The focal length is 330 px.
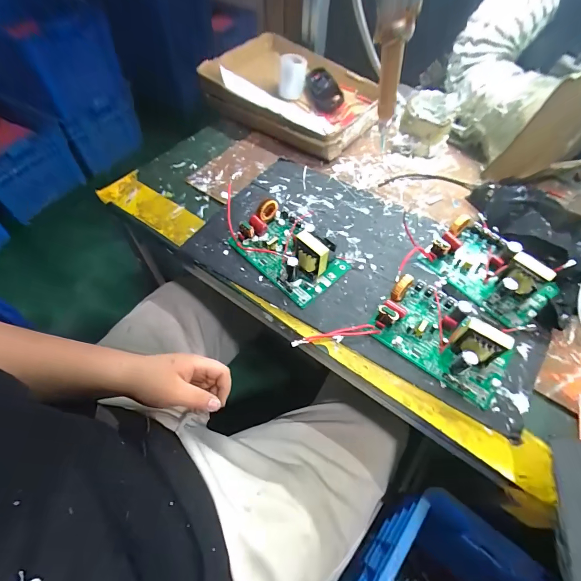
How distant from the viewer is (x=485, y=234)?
0.456 m

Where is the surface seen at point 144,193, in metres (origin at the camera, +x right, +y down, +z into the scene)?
(-0.240, -0.160, 0.548)

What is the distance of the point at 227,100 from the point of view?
623 millimetres

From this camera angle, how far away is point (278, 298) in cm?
42.6

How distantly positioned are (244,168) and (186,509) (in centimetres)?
48.1

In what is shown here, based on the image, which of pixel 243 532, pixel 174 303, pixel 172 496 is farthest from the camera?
pixel 174 303

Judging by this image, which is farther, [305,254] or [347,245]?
[347,245]

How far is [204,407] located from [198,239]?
9.02 inches

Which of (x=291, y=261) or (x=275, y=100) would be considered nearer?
(x=291, y=261)

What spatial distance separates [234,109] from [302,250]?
37.6cm

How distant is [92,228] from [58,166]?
11.17 inches

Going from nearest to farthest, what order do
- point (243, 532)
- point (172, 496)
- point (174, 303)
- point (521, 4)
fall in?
point (172, 496), point (243, 532), point (521, 4), point (174, 303)

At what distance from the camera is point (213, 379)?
41.1cm

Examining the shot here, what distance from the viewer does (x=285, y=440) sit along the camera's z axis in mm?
483

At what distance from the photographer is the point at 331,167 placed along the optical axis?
0.560m

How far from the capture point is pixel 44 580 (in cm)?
17.9

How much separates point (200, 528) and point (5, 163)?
1610 mm

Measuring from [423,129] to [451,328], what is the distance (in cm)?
33.2

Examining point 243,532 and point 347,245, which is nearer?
point 243,532

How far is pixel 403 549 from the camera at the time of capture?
1.361ft

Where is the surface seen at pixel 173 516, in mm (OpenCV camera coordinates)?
(-110, 212, 314)

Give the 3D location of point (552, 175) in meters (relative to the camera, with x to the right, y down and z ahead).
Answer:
(0.429, -0.189, 0.548)

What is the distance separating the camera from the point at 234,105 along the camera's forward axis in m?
0.617
